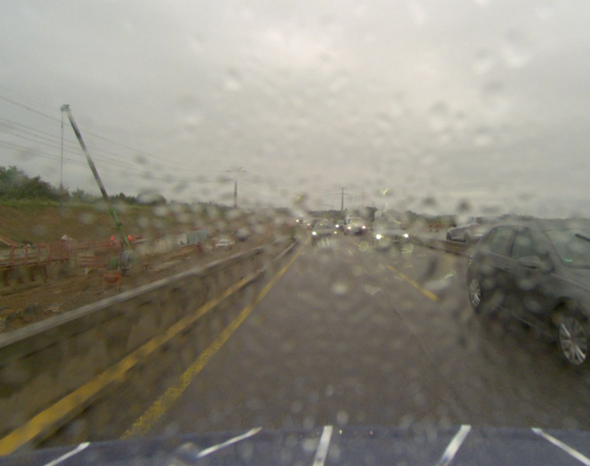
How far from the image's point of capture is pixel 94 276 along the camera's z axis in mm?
46132

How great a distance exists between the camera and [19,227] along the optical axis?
2091 inches

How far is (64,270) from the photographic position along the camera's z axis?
50.4 m

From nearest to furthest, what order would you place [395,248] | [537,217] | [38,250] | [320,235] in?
[395,248], [320,235], [537,217], [38,250]

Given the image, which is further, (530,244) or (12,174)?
(12,174)

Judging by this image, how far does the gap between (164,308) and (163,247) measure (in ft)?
261

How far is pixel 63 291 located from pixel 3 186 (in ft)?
141

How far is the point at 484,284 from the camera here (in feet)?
17.9

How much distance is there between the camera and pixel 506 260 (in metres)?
5.83

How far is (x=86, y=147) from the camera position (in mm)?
40633

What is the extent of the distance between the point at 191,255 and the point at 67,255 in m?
21.0

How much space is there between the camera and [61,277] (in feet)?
165

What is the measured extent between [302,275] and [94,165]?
1449 inches

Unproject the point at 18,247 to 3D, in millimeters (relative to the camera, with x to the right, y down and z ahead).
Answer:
(-30027, 1476, 47918)

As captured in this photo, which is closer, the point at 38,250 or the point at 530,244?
the point at 530,244

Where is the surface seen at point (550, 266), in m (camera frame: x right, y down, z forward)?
(3.77, 0.49, 5.66)

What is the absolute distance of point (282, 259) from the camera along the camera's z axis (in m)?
17.9

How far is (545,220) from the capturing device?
39.1 m

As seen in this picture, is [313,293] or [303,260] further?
[303,260]

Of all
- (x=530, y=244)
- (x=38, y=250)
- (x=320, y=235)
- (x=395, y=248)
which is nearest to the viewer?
(x=530, y=244)

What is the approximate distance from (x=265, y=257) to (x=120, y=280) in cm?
3424

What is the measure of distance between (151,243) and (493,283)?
2992 inches

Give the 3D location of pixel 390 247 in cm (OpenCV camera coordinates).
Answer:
(493, 75, 2008)
